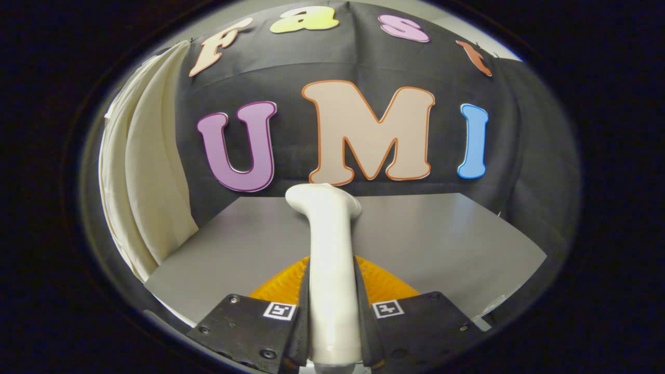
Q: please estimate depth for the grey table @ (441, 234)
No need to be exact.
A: about 20 centimetres
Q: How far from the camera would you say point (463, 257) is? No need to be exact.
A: about 15 centimetres
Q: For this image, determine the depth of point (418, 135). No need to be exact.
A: about 42 centimetres
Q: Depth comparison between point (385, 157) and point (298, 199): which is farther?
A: point (385, 157)
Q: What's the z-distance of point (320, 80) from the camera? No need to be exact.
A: about 36 centimetres
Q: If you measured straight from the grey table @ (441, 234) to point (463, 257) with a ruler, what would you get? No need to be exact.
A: about 6 centimetres
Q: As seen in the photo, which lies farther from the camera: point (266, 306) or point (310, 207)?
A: point (310, 207)
